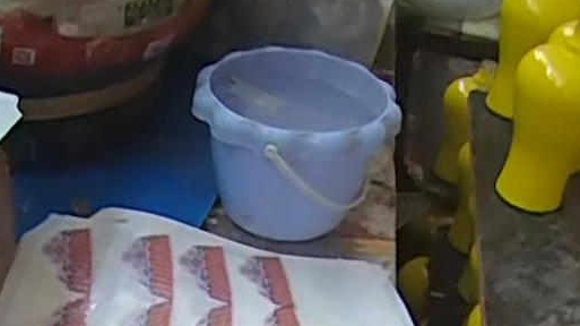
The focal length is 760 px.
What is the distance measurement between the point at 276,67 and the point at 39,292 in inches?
10.62

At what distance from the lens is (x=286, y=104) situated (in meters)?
0.673

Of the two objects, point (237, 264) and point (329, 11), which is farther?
point (329, 11)

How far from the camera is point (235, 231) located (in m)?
0.612

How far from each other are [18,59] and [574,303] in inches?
21.13

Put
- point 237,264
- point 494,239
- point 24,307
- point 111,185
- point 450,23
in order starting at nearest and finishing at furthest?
point 24,307
point 237,264
point 111,185
point 494,239
point 450,23

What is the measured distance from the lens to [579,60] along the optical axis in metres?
0.786

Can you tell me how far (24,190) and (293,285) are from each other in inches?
9.18

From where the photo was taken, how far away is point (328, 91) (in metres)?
0.665

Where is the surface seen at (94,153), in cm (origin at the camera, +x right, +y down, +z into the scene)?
(-16.9, -0.8, 65.2)

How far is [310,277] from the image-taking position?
0.570 meters

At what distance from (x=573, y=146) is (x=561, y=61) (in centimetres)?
15.2

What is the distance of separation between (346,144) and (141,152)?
0.724 ft

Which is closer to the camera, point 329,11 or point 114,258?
point 114,258

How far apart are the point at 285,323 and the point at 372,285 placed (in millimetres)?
85

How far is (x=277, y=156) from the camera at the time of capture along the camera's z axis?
527 mm

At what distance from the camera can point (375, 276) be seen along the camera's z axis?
58.5cm

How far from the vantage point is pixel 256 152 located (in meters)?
0.538

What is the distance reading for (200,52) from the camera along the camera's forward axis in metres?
0.837

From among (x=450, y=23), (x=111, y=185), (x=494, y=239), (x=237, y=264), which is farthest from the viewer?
(x=450, y=23)

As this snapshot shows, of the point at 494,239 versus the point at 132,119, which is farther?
the point at 494,239

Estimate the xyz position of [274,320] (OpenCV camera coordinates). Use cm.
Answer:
(-1.1, 10.8, 52.2)

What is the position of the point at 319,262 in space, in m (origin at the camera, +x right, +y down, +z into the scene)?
(0.023, 0.077, 0.591)
